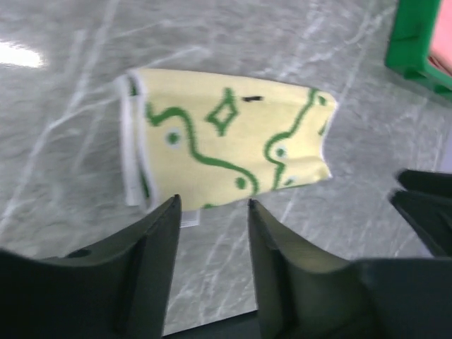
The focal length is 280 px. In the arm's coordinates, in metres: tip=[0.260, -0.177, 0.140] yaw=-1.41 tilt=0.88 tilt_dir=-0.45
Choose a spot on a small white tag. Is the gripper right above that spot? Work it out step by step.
Small white tag: at (189, 219)
Going straight down, the gripper lands at: (142, 167)
Offset right in the picture ≈ 0.051 m
Offset up in the picture ≈ -0.062 m
Picture right, in the arm's axes = (cos(yaw), sin(yaw)) = (cos(-1.41), sin(-1.41)) = (0.160, -0.987)
Picture up, in the arm's axes = (-sin(yaw), cos(yaw)) = (0.987, 0.160)
Move = offset right × picture right + offset up × picture up = 0.051 × (0.160, -0.987) + (-0.062) × (0.987, 0.160) = (-0.053, -0.060) m
Target = tip + move = (0.260, -0.177) + (-0.053, -0.060) = (0.207, -0.237) m
Distance to move = √((-0.053)² + (-0.060)²) = 0.080 m
Lined up (within 0.02 m)? 0.080 ≥ 0.02, so no
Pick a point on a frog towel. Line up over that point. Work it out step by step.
Frog towel: at (226, 144)
Going straight down, the gripper lands at: (142, 167)
Offset right in the picture ≈ 0.084 m
Offset up in the picture ≈ 0.018 m
Picture right, in the arm's axes = (cos(yaw), sin(yaw)) = (cos(-1.41), sin(-1.41)) = (0.160, -0.987)
Picture up, in the arm's axes = (-sin(yaw), cos(yaw)) = (0.987, 0.160)
Move = offset right × picture right + offset up × picture up = 0.084 × (0.160, -0.987) + 0.018 × (0.987, 0.160) = (0.031, -0.080) m
Target = tip + move = (0.260, -0.177) + (0.031, -0.080) = (0.291, -0.257) m
Distance to move = √(0.031² + (-0.080)²) = 0.086 m
Lined up to begin with (within 0.02 m)? 0.086 ≥ 0.02, so no
